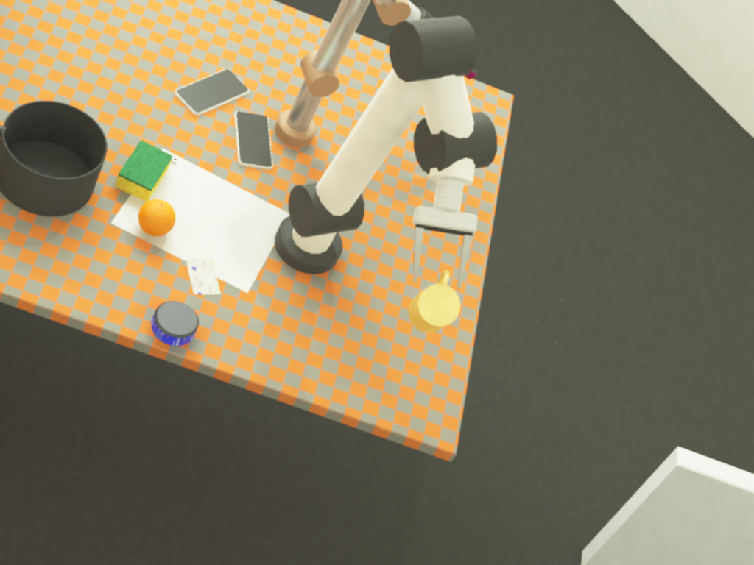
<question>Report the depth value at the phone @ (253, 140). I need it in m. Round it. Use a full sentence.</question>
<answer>Measured from the camera, the phone @ (253, 140) is 3.3 meters away.</answer>
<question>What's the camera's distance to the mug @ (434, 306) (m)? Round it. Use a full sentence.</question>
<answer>Measured from the camera, the mug @ (434, 306) is 2.7 meters away.</answer>
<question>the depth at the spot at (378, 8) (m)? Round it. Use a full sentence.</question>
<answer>The distance between the lens and the spot at (378, 8) is 3.2 meters.</answer>
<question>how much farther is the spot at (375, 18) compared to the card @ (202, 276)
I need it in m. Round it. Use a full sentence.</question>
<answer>Relative to the card @ (202, 276), the spot at (375, 18) is further back by 2.1 meters.</answer>
